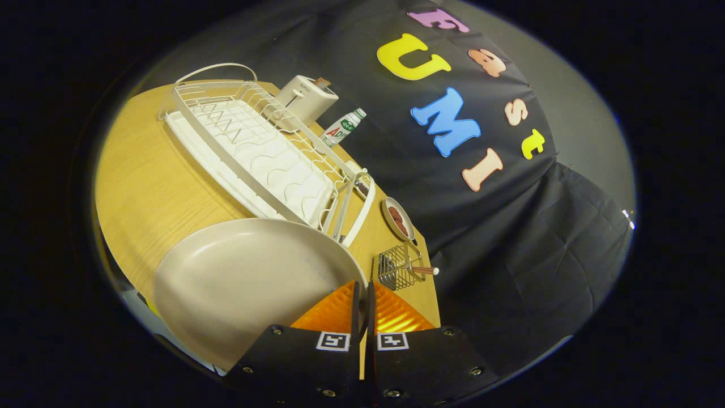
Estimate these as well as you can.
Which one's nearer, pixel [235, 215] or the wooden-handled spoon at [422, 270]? Pixel [235, 215] sits closer.
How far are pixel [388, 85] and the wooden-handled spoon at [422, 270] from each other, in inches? About 33.0 inches apart.
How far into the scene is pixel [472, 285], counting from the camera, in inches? I'd estimate 33.4 inches.
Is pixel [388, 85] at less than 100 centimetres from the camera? yes
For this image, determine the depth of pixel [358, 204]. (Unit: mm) Maybe 538 millimetres.
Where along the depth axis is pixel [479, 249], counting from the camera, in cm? It's about 94.1 centimetres away.
